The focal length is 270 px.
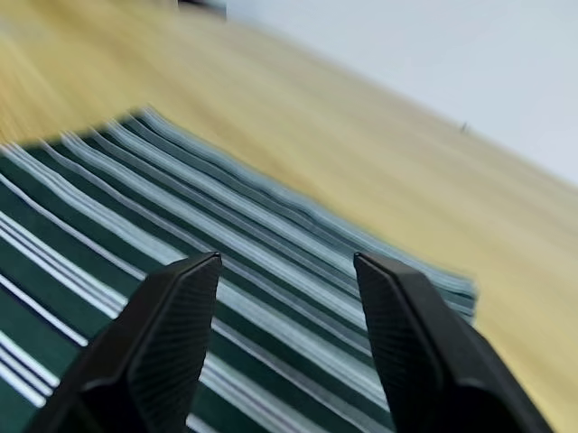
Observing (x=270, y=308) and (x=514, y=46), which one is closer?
(x=270, y=308)

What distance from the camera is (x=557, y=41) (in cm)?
41.9

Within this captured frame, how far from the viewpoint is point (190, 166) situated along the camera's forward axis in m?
0.24

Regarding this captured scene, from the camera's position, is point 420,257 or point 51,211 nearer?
point 51,211

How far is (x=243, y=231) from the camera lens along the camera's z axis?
0.664ft

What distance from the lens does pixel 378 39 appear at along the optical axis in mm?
570

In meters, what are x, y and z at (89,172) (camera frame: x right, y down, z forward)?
(-0.143, -0.043, 0.199)

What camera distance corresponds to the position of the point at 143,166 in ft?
0.72

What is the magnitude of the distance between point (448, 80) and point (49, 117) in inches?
24.70

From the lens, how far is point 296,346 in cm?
15.1

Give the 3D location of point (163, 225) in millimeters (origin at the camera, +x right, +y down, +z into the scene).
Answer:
(-84, -4, 186)

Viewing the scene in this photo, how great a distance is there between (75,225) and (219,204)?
91 millimetres

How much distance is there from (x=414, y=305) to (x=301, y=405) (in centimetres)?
9.9

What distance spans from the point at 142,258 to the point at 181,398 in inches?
4.61

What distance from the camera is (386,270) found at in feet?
0.24

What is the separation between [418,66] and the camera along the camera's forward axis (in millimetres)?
550

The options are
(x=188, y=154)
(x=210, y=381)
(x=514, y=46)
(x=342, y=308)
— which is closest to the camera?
(x=210, y=381)

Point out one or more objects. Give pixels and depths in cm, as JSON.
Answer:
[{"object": "striped cloth", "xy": [108, 234], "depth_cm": 17.0}]
